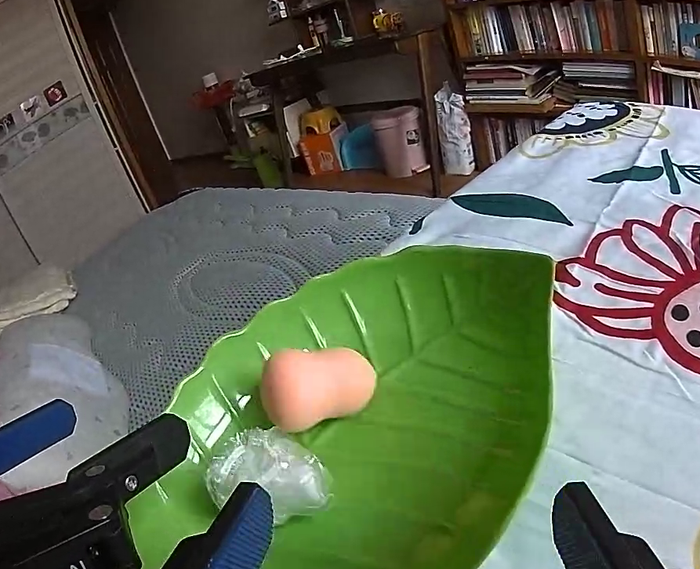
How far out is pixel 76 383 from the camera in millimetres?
774

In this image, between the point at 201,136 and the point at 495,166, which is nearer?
the point at 495,166

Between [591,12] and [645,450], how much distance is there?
6.180 ft

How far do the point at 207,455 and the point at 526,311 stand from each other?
170 millimetres

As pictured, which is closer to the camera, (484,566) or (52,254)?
(484,566)

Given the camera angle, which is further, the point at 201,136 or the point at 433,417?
the point at 201,136

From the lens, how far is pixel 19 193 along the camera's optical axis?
2485 mm

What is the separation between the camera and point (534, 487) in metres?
0.171

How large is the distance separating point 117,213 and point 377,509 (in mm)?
3260

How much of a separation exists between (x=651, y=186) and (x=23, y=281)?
6.850 ft

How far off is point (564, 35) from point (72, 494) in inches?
80.17

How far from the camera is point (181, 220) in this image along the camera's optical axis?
5.753 feet

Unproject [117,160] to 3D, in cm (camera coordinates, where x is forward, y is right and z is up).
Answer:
(288.7, -155.4, 86.5)

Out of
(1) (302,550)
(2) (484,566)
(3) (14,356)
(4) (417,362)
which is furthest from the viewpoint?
(3) (14,356)

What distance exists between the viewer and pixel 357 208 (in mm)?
1259

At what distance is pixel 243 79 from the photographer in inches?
109.41

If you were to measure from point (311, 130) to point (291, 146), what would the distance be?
15.7 cm

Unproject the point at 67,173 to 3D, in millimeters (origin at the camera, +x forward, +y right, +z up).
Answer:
(2679, -1820, 771)

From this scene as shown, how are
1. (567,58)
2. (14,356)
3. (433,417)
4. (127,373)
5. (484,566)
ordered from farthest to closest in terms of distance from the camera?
(567,58) → (127,373) → (14,356) → (433,417) → (484,566)

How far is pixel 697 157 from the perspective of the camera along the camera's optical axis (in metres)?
0.330

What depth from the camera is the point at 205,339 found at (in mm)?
972

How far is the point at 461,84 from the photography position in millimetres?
2023

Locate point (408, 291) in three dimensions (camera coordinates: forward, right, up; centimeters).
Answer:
(26.5, 3.2, -0.4)
